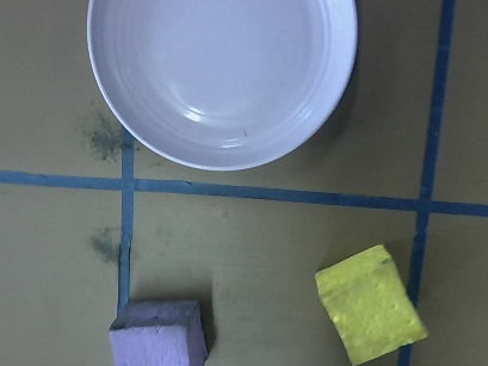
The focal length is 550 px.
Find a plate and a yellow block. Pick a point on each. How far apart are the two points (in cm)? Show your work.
Plate: pixel (223, 28), depth ≈ 42.6 cm
Yellow block: pixel (362, 291), depth ≈ 39.7 cm
Offset across the image ≈ 22.3 cm
Depth offset = 42.6 - 39.7 = 2.9 cm
Total distance = sqrt(offset across the image^2 + depth offset^2) = sqrt(22.3^2 + 2.9^2) = 22.5 cm
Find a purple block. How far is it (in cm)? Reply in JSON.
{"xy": [156, 335], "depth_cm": 41.3}
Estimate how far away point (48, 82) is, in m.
0.45
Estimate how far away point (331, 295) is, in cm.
39.9
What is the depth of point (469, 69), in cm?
42.2
